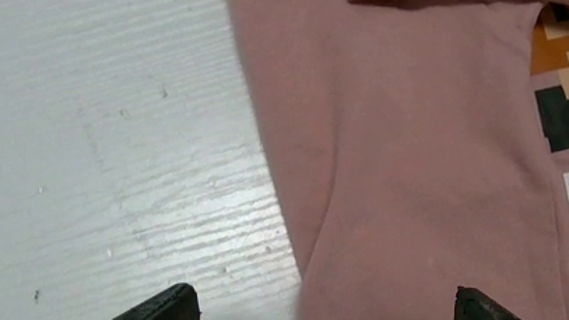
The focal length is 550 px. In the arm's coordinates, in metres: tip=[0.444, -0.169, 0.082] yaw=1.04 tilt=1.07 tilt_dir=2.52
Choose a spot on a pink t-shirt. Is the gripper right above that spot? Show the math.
Pink t-shirt: pixel (424, 259)
Where the gripper would land: (305, 308)
Gap right in the picture ≈ 0.047 m
Gap up in the picture ≈ 0.019 m
Picture right, in the arm's axes = (cos(yaw), sin(yaw)) = (cos(1.04), sin(1.04)) = (0.506, 0.862)
Picture up, in the arm's axes = (-sin(yaw), cos(yaw)) = (-0.862, 0.506)
Move = gap right × picture right + gap up × picture up = 0.047 × (0.506, 0.862) + 0.019 × (-0.862, 0.506) = (0.007, 0.050) m
New position = tip + move = (0.444, -0.169) + (0.007, 0.050) = (0.451, -0.119) m
Length of the move = √(0.007² + 0.050²) = 0.050 m
Lined up (within 0.02 m)? 0.050 ≥ 0.02, so no
